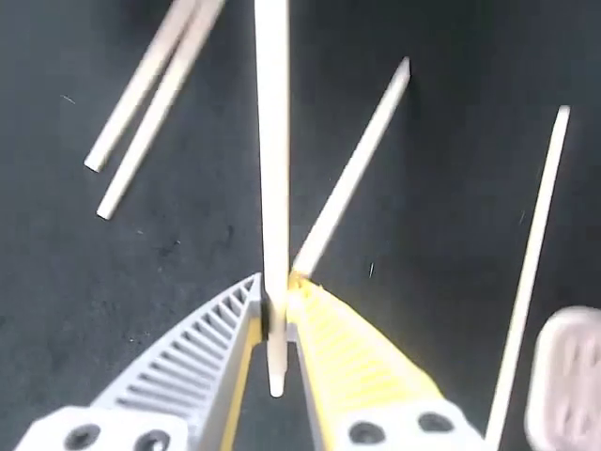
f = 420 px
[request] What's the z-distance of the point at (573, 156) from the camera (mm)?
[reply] roughly 249mm
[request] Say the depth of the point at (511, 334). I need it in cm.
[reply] roughly 22.9cm
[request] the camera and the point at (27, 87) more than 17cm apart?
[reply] yes
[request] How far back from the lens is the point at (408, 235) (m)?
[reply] roughly 0.247m
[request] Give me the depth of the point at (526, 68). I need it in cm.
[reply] roughly 26.4cm
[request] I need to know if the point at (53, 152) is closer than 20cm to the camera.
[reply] no
